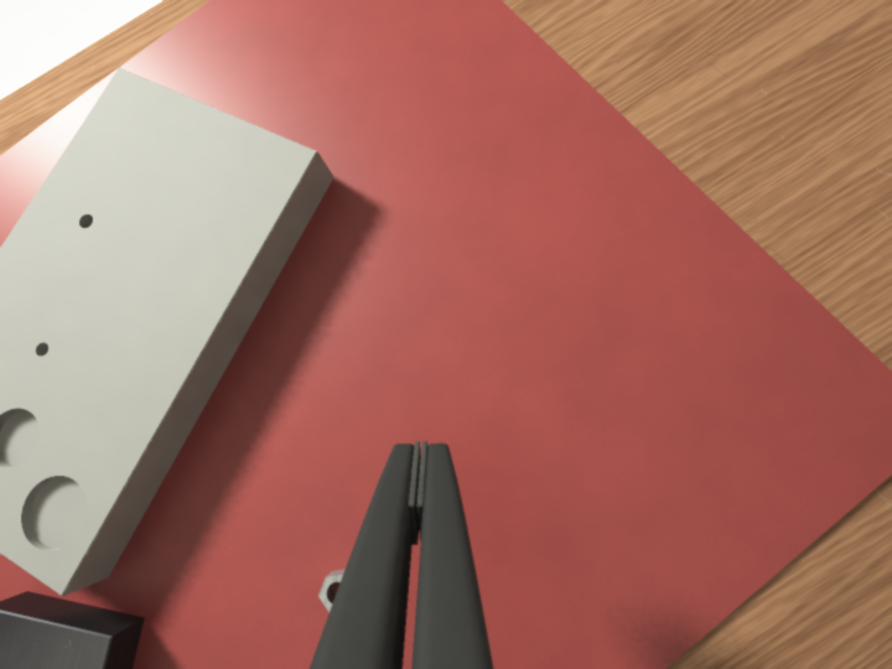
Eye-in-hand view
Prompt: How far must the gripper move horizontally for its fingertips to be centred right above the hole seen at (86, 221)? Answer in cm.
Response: 18.2

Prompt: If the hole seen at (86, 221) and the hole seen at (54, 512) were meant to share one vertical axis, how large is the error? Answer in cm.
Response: 12.1

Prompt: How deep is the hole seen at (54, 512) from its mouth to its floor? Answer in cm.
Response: 0.4

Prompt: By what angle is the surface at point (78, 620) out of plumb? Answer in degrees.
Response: 0

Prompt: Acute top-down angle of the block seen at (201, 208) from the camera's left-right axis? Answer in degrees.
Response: 63

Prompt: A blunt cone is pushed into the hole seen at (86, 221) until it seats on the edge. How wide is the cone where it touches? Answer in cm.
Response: 0.7

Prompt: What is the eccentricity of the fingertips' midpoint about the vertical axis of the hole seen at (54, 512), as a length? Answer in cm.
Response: 15.1

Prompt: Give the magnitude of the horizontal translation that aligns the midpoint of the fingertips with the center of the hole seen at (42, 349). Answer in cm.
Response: 17.0

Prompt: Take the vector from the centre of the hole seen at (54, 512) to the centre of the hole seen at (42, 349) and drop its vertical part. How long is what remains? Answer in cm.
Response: 6.6

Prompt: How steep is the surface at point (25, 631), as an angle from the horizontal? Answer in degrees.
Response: 0

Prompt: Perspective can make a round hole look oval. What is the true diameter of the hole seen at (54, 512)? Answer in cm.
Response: 2.8

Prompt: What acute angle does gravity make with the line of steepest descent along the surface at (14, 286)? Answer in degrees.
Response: 90

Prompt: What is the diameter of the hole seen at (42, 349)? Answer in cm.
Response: 0.6

